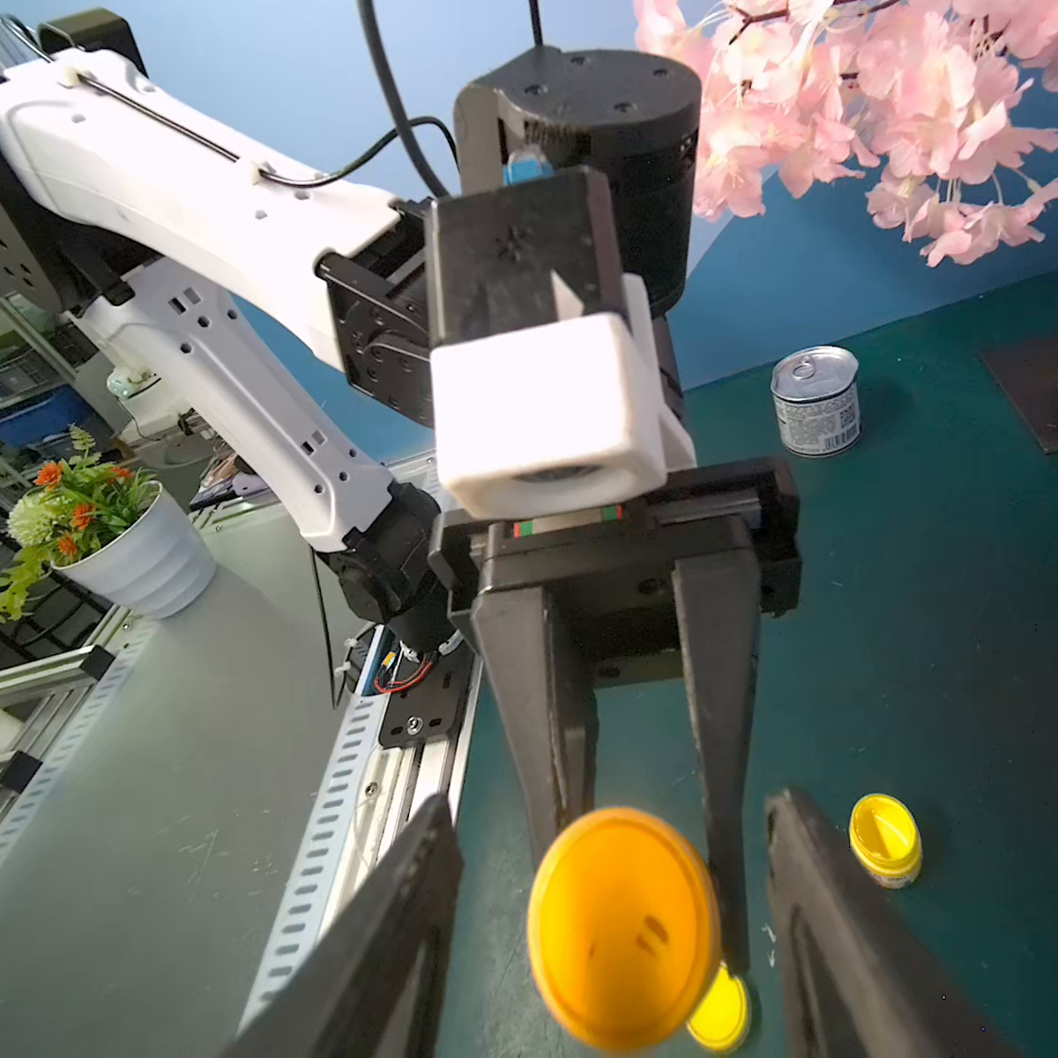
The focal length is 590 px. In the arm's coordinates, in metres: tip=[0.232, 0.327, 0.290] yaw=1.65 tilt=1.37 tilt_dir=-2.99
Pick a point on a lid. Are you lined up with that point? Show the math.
Lid: at (621, 897)
Going straight down, the gripper lands at: (626, 865)
Gap right in the picture: about -0.002 m
Gap up in the picture: about -0.004 m
Picture right, in the arm's axes = (cos(yaw), sin(yaw)) = (cos(1.65), sin(1.65)) = (-0.079, 0.997)
Picture up, in the arm's axes = (-sin(yaw), cos(yaw)) = (-0.997, -0.079)
Move = gap right * picture right + gap up * picture up = -0.002 * (-0.079, 0.997) + (-0.004) * (-0.997, -0.079) = (0.004, -0.002) m
Goal = tip + move = (0.232, 0.327) + (0.004, -0.002) = (0.236, 0.325) m
Length of the move = sqrt(0.004^2 + (-0.002)^2) = 0.004 m
Lined up (within 0.02 m)? 0.004 < 0.02, so yes
